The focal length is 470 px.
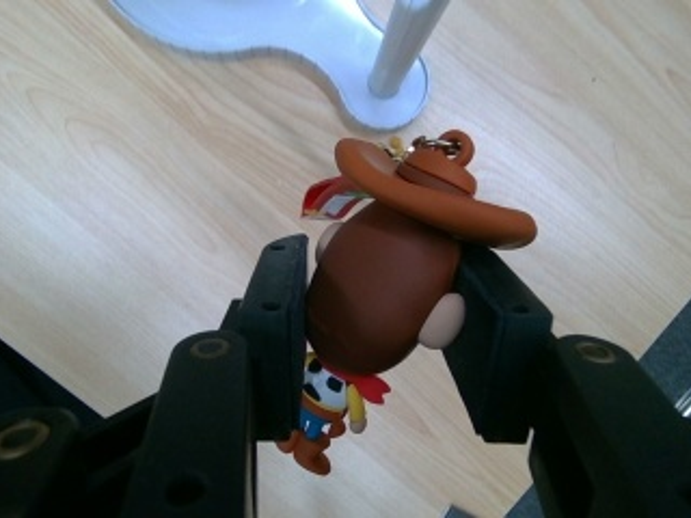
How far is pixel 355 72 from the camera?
291 mm

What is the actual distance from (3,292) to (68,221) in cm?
6.3

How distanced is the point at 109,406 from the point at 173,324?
7.1 centimetres

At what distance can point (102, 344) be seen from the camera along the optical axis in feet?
1.001

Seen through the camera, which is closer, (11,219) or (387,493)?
(11,219)

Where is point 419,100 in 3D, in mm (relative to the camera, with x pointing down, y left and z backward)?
(-100, -47, -295)

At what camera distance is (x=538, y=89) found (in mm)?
314

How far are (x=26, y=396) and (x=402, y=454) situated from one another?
273 millimetres

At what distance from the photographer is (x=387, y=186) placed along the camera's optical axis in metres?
0.083

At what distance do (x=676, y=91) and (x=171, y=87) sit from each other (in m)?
0.338

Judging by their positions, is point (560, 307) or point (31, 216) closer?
point (31, 216)

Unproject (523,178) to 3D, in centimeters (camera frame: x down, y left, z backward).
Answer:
(-5.5, -12.0, -31.8)

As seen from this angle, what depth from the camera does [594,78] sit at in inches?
12.48

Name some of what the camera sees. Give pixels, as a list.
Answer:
- small cowboy figure keychain (419, 216)

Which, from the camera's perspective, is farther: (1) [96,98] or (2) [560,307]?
(2) [560,307]

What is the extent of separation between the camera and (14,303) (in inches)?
11.77

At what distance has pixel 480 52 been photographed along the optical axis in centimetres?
31.0

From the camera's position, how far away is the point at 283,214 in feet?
1.011
